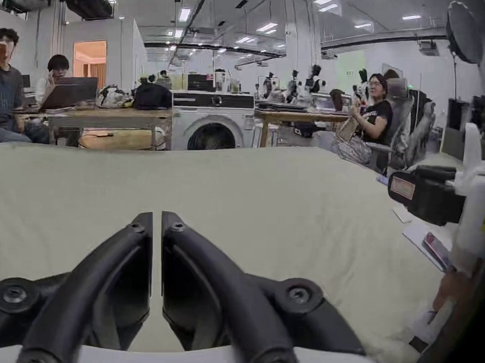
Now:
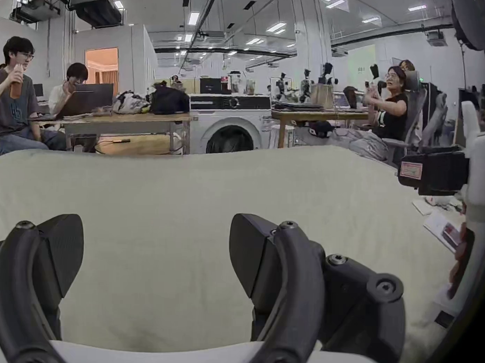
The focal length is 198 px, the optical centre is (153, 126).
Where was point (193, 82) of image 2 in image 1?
[181, 78]
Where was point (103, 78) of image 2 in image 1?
[91, 70]
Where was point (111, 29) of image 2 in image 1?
[101, 22]
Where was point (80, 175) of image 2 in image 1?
[60, 170]
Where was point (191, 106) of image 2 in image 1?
[174, 102]
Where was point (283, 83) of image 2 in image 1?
[271, 83]
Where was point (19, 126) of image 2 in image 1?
[4, 118]
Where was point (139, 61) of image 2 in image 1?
[128, 54]
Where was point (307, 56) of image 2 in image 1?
[296, 57]
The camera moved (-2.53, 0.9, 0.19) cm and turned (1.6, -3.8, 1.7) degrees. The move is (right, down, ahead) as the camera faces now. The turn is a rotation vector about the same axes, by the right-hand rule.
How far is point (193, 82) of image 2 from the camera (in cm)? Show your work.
Match in image 1: (181, 78)
Lens distortion: small
Corrected for the turn = (181, 78) rotated by (-1.6, 3.8, -1.7) degrees = (193, 82)
Shift in x = 193 - 193 = 0 px, too small to triangulate
Depth by eye: about 723.8 cm
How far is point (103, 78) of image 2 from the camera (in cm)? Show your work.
Match in image 1: (91, 70)
Lens distortion: small
Corrected for the turn = (91, 70) rotated by (-1.6, 3.8, -1.7) degrees = (104, 79)
Shift in x = 104 - 103 = 1 px, too small to triangulate
Depth by eye: about 646.5 cm
